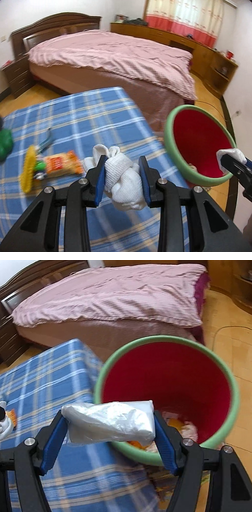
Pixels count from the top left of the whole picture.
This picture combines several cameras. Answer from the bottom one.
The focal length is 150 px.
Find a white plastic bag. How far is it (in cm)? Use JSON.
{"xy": [111, 422], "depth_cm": 10.1}
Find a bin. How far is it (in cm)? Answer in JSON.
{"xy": [105, 366], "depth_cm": 28.2}
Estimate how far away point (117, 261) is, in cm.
254.6
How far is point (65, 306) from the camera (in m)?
0.995
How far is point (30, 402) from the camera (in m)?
0.307
